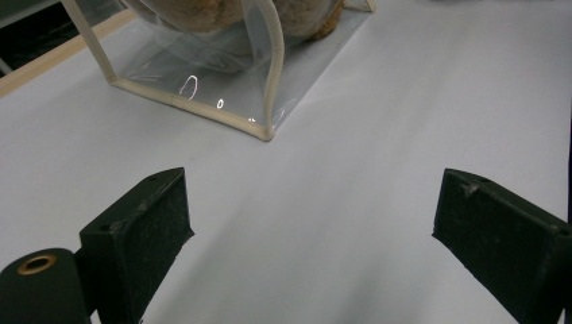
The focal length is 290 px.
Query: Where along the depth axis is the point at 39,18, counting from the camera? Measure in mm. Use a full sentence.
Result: The point at 39,18 is at a depth of 1941 mm.
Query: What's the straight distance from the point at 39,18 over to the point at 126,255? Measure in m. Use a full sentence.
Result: Measured in 3D, the distance from the point at 39,18 to the point at 126,255 is 2.659 m.
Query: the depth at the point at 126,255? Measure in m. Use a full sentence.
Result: The estimated depth of the point at 126,255 from the camera is 0.064 m.
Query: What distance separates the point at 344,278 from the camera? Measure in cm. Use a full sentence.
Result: The distance from the camera to the point at 344,278 is 17.9 cm.
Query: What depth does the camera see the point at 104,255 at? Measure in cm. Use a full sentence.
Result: Along the camera's viewing axis, the point at 104,255 is 6.3 cm out.
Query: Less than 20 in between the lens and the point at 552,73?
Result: Yes.
